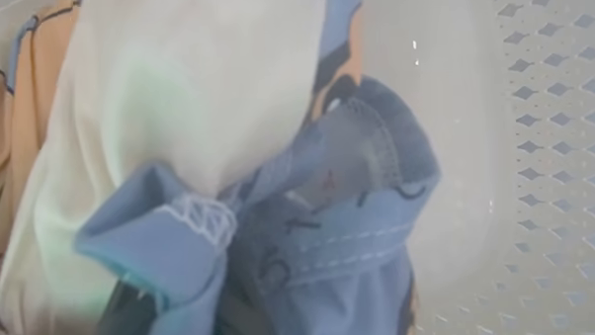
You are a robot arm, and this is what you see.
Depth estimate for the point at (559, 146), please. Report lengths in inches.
about 8.3 in
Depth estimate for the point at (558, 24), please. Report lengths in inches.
about 7.5 in
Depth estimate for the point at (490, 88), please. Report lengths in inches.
about 8.8 in
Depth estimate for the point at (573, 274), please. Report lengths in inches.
about 8.2 in
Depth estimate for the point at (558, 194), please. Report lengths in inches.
about 8.5 in
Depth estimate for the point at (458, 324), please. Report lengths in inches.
about 8.8 in
